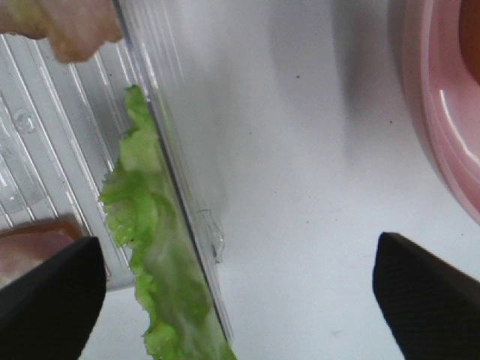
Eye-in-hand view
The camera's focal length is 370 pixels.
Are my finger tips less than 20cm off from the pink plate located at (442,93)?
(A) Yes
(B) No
A

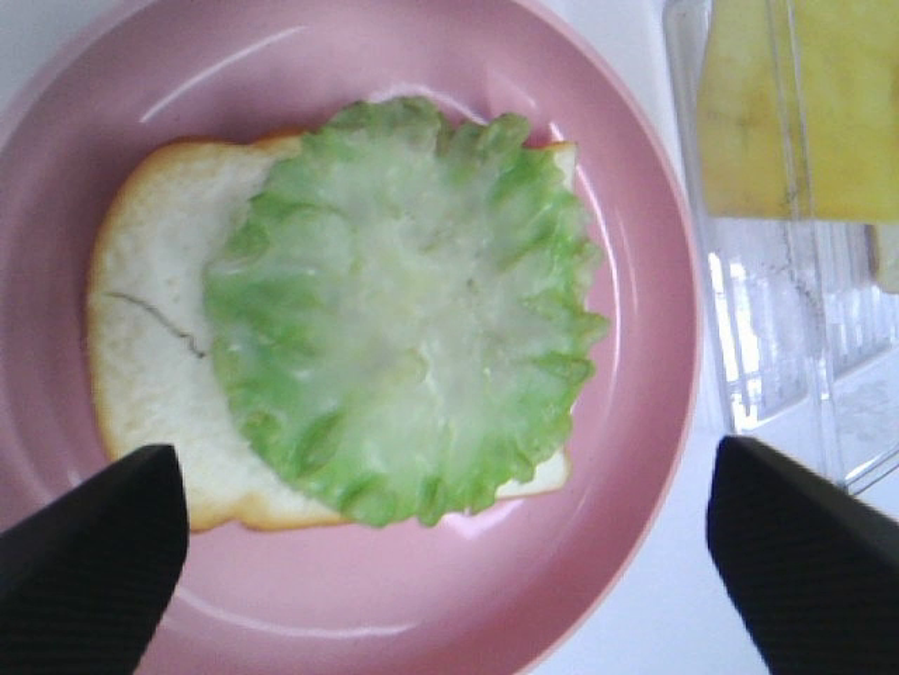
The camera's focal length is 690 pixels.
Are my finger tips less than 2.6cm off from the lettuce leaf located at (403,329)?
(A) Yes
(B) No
B

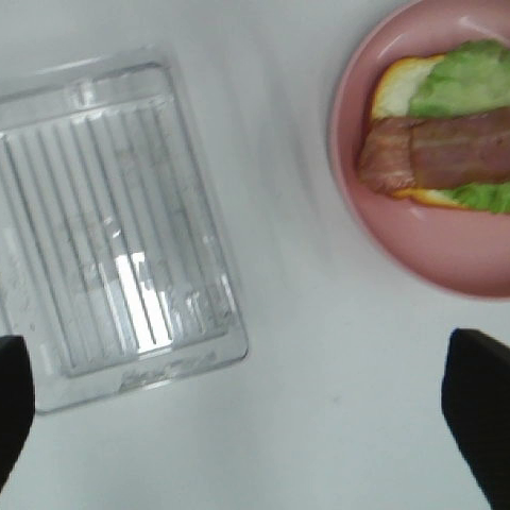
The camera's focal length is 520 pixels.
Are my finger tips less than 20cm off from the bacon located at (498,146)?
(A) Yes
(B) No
B

